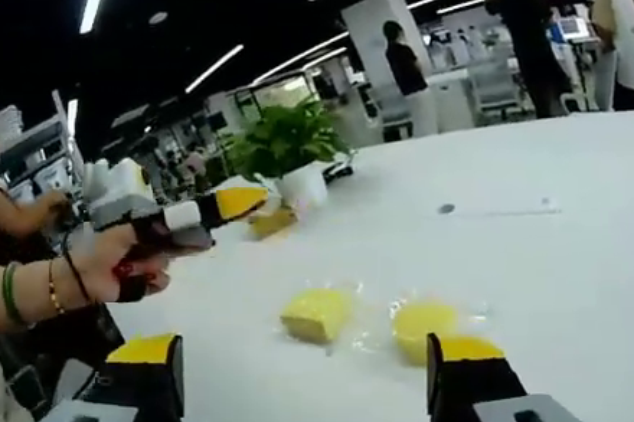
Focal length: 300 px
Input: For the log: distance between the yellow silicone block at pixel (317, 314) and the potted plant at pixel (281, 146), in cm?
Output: The distance is about 49.4 centimetres.
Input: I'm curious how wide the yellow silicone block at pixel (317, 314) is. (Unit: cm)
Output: About 10.0 centimetres.
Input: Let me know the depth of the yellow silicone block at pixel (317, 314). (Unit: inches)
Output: Around 16.0 inches.
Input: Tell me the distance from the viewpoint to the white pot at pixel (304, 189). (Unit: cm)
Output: That's 89.4 centimetres.
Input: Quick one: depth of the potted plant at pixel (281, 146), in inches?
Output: Estimated at 30.9 inches.
